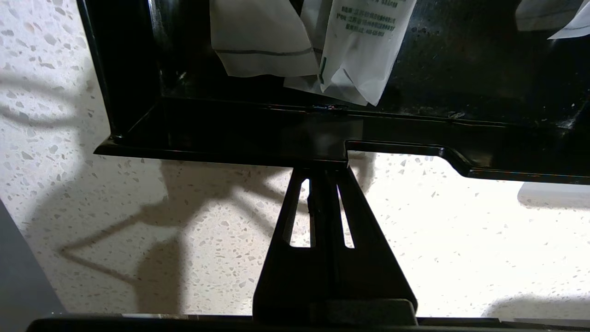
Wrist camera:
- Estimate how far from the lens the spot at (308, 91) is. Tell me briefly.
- The spot at (308, 91) sits about 14.2 centimetres away.
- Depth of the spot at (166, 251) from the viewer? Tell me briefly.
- Around 20.9 centimetres.
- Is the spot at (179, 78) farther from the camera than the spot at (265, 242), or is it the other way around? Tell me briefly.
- The spot at (265, 242) is deeper.
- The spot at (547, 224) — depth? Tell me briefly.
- 20.9 centimetres, roughly.
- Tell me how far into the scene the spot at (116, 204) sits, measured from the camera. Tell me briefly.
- Looks like 18.5 centimetres.
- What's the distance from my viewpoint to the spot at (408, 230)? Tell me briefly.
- The camera is 20.7 centimetres from the spot at (408, 230).
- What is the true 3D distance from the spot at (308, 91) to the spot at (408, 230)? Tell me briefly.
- Around 12.5 centimetres, point to point.
